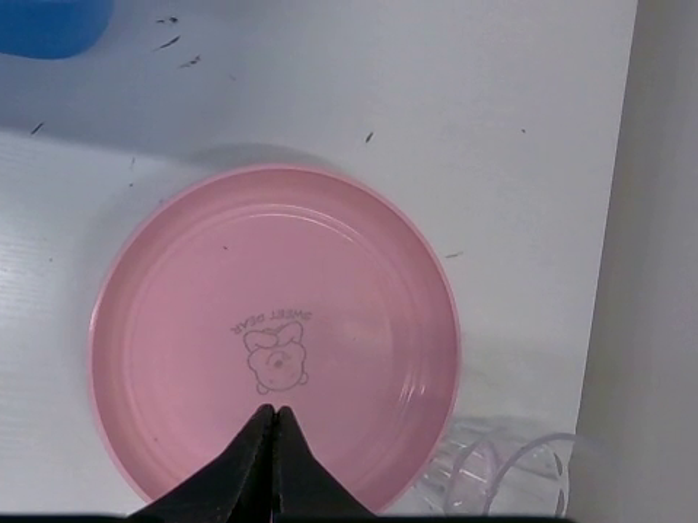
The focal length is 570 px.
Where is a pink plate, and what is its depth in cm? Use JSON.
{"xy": [273, 331], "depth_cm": 31.3}
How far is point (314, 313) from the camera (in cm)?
31.9
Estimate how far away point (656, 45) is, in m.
0.380
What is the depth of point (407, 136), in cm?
33.0
